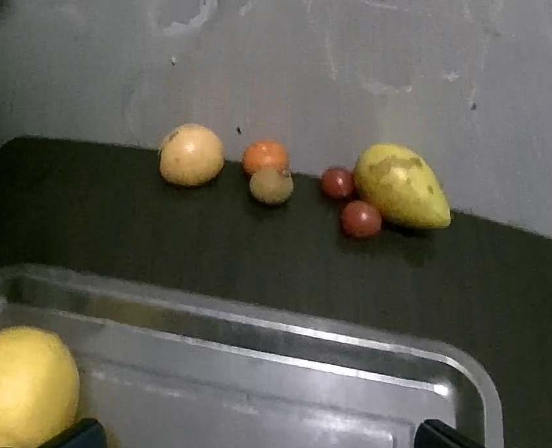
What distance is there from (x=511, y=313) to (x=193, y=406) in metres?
0.20

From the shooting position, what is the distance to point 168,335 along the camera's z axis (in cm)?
23.3

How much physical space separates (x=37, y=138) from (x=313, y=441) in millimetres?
339

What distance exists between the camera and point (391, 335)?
0.23 m

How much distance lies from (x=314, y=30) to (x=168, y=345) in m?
0.21

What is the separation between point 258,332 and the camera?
0.23 metres

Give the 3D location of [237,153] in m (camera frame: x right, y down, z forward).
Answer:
(-0.028, -0.054, 0.359)

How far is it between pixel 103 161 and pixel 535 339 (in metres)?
0.33

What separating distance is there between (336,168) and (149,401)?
0.667 feet

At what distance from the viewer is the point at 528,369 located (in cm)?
23.6

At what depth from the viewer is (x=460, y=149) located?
0.32 m

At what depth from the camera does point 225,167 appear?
1.168 ft

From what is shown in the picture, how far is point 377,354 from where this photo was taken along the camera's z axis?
22.4 cm

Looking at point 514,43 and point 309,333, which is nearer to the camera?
point 309,333

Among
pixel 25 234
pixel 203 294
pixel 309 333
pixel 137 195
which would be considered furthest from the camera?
pixel 137 195

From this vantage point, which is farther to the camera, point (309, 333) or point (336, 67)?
point (336, 67)

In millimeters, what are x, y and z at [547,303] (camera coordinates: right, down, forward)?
(182, 47, 280)

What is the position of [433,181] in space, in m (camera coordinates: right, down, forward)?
(0.100, -0.029, 0.294)

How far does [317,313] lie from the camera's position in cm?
25.4

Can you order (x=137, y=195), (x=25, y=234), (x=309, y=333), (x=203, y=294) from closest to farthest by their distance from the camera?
(x=309, y=333), (x=203, y=294), (x=25, y=234), (x=137, y=195)

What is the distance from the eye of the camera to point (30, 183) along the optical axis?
1.071 ft

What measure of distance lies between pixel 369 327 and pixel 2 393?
183 mm

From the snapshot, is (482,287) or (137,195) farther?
(137,195)
